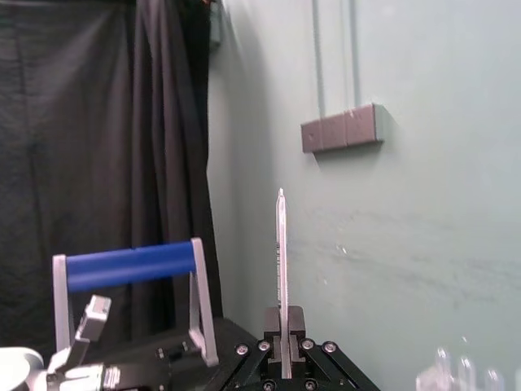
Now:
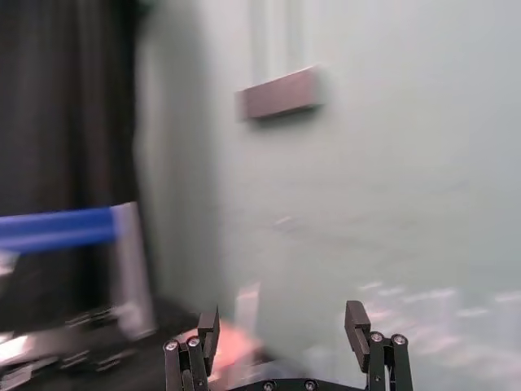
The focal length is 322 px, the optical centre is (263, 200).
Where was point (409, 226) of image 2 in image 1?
[482, 266]
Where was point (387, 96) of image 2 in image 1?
[455, 132]
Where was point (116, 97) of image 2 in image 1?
[188, 134]
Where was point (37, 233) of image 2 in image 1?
[127, 267]
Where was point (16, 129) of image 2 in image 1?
[105, 164]
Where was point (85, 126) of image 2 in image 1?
[161, 161]
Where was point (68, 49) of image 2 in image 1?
[148, 93]
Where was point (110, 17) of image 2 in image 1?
[183, 64]
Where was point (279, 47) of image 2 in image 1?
[340, 83]
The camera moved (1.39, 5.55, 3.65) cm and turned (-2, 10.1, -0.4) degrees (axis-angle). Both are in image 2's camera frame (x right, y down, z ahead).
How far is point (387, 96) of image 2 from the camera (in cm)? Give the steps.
Same point in image 1: (455, 132)
Lens distortion: small
Corrected for the turn = (455, 132) rotated by (2, -10.1, 0.4) degrees = (386, 127)
Disparity in y = 127 − 96 = 31 px
Pixels from centre = 127 − 200 = -73 px
Depth = (focal length × move down − pixels from centre × move ahead) / disparity = (322 × 5.55 − (-73) × 3.65) / 31 = (1787.1 − (-266.45)) / 31 = 2053.55 / 31 = 66.2 cm
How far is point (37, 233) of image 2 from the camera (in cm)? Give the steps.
Same point in image 1: (127, 267)
Lens distortion: small
Corrected for the turn = (127, 267) rotated by (2, -10.1, 0.4) degrees = (55, 260)
Disparity in y = 260 − 233 = 27 px
Pixels from centre = 260 − 200 = 60 px
Depth = (focal length × move down − pixels from centre × move ahead) / disparity = (322 × 5.55 − 60 × 3.65) / 27 = (1787.1 − 219) / 27 = 1568.1 / 27 = 58.1 cm
